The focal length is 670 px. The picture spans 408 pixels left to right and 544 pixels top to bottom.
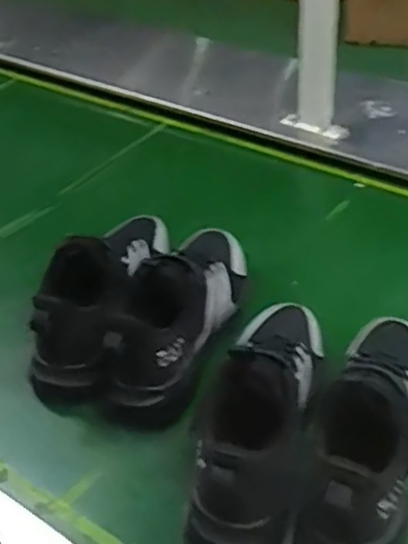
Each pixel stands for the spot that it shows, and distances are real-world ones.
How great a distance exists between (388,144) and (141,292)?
459 mm

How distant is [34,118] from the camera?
1031mm

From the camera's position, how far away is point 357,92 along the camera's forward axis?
97.1cm

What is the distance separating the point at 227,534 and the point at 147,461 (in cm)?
9.8

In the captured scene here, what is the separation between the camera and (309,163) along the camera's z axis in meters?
0.877

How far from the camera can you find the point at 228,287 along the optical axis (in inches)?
26.08

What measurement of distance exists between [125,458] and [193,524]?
91 mm

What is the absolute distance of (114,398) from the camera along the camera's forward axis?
609mm

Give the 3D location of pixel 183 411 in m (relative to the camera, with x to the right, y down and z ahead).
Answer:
(-0.016, 0.117, 0.593)

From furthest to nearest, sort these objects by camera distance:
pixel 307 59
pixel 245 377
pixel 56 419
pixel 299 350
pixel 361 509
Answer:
pixel 307 59 > pixel 56 419 > pixel 299 350 > pixel 245 377 > pixel 361 509

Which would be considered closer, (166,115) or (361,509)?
(361,509)

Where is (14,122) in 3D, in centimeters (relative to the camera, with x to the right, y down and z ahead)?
(-28.8, -22.8, 102.5)

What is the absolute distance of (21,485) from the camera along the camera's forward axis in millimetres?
582

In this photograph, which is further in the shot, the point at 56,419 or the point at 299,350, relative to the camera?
the point at 56,419

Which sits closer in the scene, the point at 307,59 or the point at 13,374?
the point at 13,374

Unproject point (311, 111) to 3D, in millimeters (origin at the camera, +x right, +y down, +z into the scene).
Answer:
(146, -218, 888)

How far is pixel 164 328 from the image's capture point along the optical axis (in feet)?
1.906

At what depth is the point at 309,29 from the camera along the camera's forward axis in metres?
0.800

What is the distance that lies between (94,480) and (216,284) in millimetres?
199

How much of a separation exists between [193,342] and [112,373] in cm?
7.4

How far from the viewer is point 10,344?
0.658 m

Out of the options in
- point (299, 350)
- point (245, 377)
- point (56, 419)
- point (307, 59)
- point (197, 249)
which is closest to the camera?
point (245, 377)

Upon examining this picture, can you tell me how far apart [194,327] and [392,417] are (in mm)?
198
